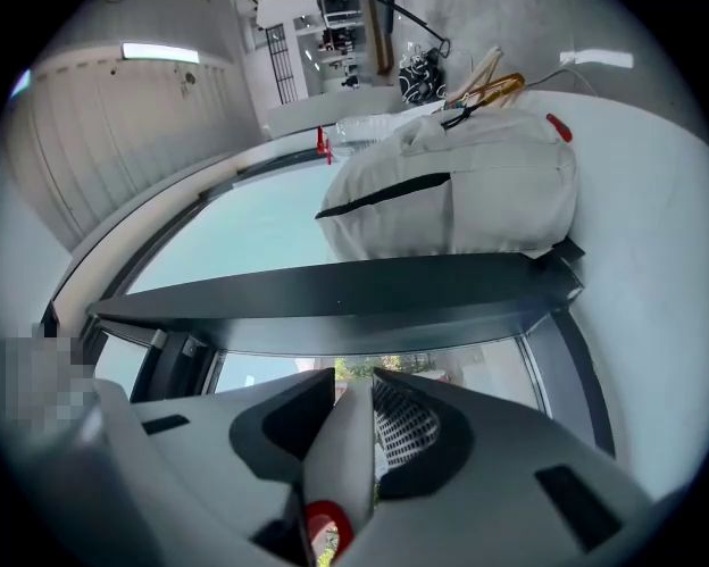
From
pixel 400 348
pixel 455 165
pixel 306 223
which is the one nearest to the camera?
pixel 455 165

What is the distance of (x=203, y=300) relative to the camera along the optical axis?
0.649 feet

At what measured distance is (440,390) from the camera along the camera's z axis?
66 millimetres

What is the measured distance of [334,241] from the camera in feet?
0.867

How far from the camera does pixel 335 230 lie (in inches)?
9.70

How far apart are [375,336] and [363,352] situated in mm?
58

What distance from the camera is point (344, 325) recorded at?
0.571ft

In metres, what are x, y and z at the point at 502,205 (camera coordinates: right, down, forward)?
(0.175, -0.093, 0.156)

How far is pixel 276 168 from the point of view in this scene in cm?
139.8

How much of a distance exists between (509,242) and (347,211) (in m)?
0.220

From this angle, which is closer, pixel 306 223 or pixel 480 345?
pixel 480 345

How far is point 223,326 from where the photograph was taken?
18.8 cm

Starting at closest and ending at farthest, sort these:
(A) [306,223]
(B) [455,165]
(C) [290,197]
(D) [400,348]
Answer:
1. (B) [455,165]
2. (D) [400,348]
3. (A) [306,223]
4. (C) [290,197]

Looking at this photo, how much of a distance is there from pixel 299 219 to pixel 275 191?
586 millimetres

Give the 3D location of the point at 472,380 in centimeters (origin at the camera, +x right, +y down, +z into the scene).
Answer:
(19.9, 16.3, 23.3)

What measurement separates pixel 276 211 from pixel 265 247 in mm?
292

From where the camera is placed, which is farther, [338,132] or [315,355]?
[338,132]

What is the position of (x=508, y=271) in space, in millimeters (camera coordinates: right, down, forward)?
(192, -16, 172)

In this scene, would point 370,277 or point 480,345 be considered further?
point 480,345

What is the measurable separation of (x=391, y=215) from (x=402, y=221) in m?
0.016

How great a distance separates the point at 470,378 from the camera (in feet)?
0.769

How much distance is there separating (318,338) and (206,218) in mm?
1309

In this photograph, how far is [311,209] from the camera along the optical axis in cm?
66.5
